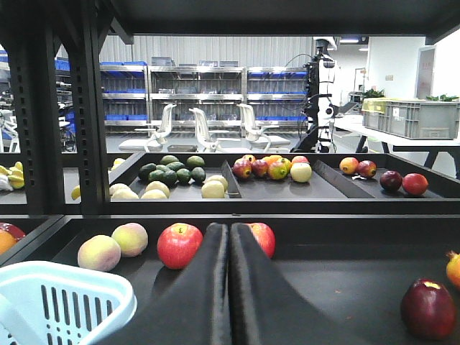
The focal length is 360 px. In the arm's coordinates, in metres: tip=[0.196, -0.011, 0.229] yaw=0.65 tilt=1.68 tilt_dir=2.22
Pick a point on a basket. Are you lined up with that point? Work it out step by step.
Basket: pixel (53, 303)
Where the gripper would land, going straight down: below the image
Gap right in the image ≈ -0.192 m
Gap up in the image ≈ 0.255 m
Image right, in the arm's axes = (cos(yaw), sin(yaw)) = (cos(0.65), sin(0.65)) = (0.796, 0.605)
Image up, in the arm's axes = (-sin(yaw), cos(yaw)) = (-0.605, 0.796)
Move = gap right × image right + gap up × image up = -0.192 × (0.796, 0.605) + 0.255 × (-0.605, 0.796) = (-0.307, 0.087) m
New position = tip + move = (0.196, -0.011) + (-0.307, 0.087) = (-0.111, 0.076) m
Distance to move = √((-0.307)² + 0.087²) = 0.319 m
Lined up (within 0.02 m)? 0.319 ≥ 0.02, so no
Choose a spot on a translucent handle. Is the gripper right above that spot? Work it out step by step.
Translucent handle: pixel (15, 323)
Where the gripper would land, going straight down: below the image
Gap right in the image ≈ -0.237 m
Gap up in the image ≈ 0.252 m
Image right, in the arm's axes = (cos(yaw), sin(yaw)) = (cos(0.65), sin(0.65)) = (0.796, 0.605)
Image up, in the arm's axes = (-sin(yaw), cos(yaw)) = (-0.605, 0.796)
Move = gap right × image right + gap up × image up = -0.237 × (0.796, 0.605) + 0.252 × (-0.605, 0.796) = (-0.341, 0.057) m
New position = tip + move = (0.196, -0.011) + (-0.341, 0.057) = (-0.145, 0.046) m
Distance to move = √((-0.341)² + 0.057²) = 0.346 m
Lined up (within 0.02 m)? 0.346 ≥ 0.02, so no
